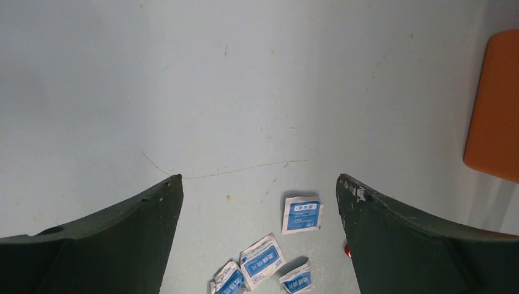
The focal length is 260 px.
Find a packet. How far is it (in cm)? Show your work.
Pixel: (262, 258)
Edge pixels: (243, 273), (280, 249)
Span in the image = sqrt((280 - 243)^2 + (273 - 249)^2) = 44 px
Actual span: about 4.8 cm
Distance from the camera = focal length * actual span / span in the image = 260 * 4.8 / 44 = 28.4 cm
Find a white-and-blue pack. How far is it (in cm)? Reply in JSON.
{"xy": [303, 207], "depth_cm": 29.6}
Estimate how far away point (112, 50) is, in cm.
18.7
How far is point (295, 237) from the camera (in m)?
0.311
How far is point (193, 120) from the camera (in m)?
0.225
